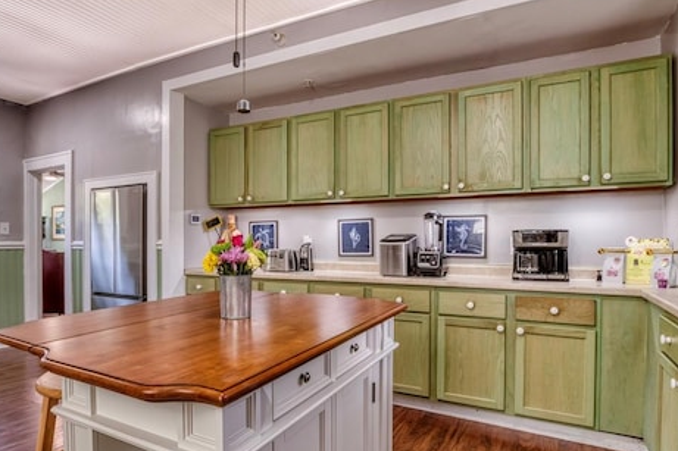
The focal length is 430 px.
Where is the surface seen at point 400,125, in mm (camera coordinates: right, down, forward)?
(478, -793, 3442)

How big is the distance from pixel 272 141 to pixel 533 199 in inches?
88.8

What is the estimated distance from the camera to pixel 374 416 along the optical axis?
1.71 metres

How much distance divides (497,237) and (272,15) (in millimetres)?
2427

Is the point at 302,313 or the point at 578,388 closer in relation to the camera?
the point at 302,313

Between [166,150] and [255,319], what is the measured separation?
2.85 m

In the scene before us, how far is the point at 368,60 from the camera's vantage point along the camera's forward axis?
3.36 metres

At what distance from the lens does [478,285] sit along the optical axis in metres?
2.87

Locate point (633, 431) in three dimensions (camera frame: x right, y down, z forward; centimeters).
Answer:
(165, 117, 253)

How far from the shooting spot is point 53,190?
771 centimetres

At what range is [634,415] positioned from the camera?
8.31ft

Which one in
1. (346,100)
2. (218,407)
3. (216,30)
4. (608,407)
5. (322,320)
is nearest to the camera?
(218,407)

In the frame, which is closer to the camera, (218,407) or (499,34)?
(218,407)

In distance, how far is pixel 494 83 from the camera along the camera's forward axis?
3.16m

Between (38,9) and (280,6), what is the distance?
1788mm

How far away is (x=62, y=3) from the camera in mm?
2953

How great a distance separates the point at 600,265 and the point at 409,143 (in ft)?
5.27

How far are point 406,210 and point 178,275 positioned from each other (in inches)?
86.8

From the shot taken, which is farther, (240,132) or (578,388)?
(240,132)

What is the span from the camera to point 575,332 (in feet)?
8.71

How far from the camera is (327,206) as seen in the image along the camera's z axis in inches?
161

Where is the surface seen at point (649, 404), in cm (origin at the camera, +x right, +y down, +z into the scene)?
(165, 96, 241)

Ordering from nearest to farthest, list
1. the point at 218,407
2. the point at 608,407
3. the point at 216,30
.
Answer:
the point at 218,407, the point at 608,407, the point at 216,30
